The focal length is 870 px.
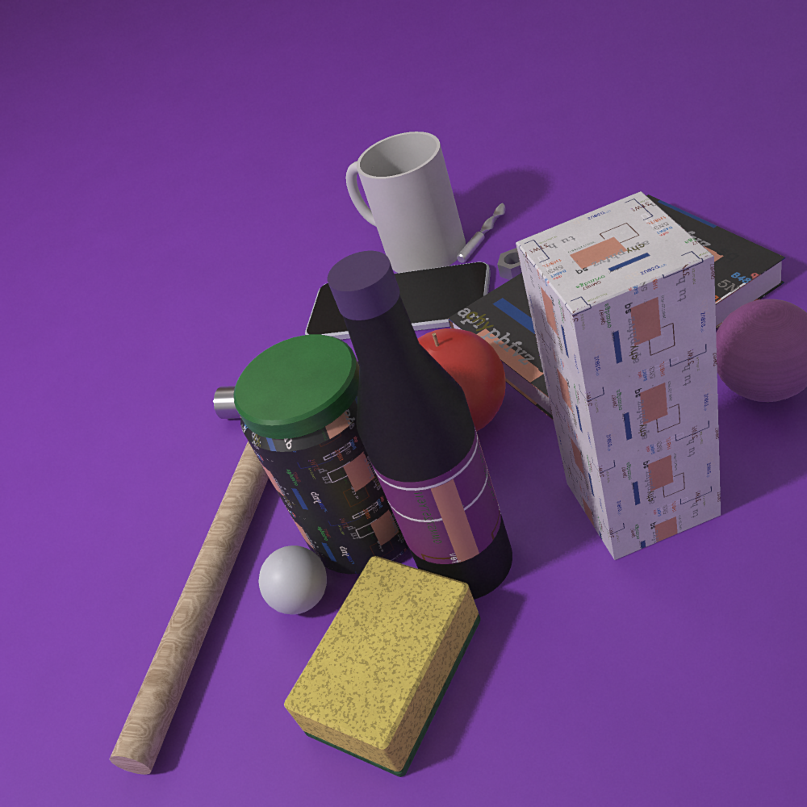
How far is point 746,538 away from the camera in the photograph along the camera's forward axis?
510 millimetres

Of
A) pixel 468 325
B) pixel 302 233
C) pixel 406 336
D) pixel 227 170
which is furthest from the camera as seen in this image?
pixel 227 170

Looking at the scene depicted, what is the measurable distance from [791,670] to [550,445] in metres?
0.211

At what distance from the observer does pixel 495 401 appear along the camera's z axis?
59.6 cm

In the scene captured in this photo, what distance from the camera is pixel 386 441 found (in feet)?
1.439

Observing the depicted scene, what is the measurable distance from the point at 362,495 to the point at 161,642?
16.0cm

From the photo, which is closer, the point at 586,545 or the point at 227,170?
the point at 586,545

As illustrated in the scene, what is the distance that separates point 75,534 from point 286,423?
0.286 meters

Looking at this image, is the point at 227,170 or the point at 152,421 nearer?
the point at 152,421

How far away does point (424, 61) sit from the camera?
1116 mm

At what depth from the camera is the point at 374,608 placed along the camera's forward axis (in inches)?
19.63

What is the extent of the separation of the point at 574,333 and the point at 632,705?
0.670 ft

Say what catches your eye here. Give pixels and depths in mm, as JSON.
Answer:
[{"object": "ball", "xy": [763, 350], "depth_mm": 534}]

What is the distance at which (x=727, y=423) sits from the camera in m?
0.573

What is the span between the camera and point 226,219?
3.142 feet

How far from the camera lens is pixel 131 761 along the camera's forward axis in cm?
49.1

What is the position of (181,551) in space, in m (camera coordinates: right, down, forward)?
(-0.160, 0.106, 0.622)

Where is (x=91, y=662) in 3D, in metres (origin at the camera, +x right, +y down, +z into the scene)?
(-0.206, 0.171, 0.573)
